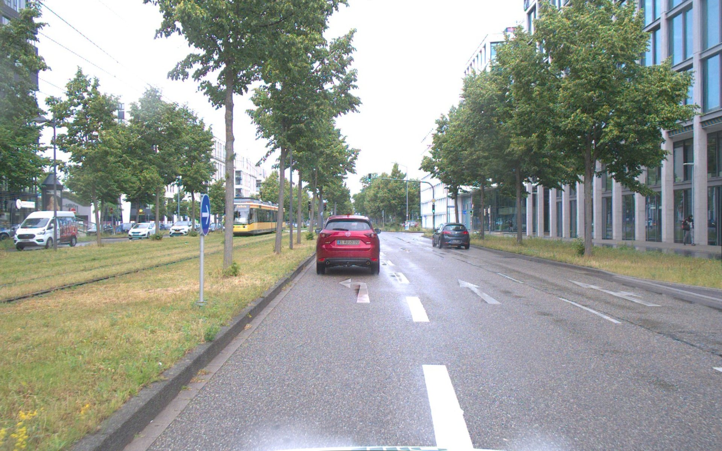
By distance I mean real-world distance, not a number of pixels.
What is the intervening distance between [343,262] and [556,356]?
9756mm

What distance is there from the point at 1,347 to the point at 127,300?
387cm

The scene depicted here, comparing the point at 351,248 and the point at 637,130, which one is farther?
the point at 637,130

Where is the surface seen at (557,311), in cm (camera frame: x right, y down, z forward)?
(331, 148, 1053)

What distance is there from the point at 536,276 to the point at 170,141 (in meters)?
33.2

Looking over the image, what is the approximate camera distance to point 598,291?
14049 mm

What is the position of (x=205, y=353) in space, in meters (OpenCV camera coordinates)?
(-1.72, 1.34, 6.46)

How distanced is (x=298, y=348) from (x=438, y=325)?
2503 millimetres

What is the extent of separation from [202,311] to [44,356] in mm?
2657

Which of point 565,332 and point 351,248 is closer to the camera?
point 565,332

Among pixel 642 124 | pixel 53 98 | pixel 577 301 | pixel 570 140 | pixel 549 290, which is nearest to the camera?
pixel 577 301

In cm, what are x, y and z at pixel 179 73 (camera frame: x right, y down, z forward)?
(-386, -292, 1251)

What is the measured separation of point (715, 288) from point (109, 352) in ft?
42.5

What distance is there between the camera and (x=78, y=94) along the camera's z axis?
109 feet

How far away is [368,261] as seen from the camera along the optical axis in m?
16.7

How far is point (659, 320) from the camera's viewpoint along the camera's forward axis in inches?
386

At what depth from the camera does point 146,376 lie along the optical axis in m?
5.12

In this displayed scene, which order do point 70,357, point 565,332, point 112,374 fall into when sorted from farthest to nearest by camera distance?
1. point 565,332
2. point 70,357
3. point 112,374

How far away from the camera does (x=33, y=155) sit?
1722 inches

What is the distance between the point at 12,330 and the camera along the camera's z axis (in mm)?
7867

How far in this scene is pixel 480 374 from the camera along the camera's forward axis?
6355 millimetres

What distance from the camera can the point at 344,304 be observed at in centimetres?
1131

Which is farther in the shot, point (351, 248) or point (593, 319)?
point (351, 248)
